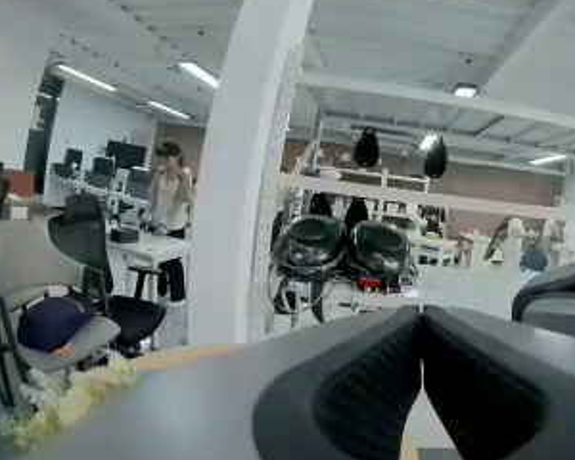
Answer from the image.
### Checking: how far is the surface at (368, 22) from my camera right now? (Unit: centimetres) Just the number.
201.0

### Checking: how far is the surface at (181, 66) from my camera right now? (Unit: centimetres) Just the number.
314.9

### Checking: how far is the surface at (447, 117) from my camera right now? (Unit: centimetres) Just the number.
122.2

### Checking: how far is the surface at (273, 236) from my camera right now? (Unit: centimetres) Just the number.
131.8

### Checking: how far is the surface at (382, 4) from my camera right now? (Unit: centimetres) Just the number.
171.1

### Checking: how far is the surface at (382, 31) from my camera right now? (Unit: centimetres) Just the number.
208.6

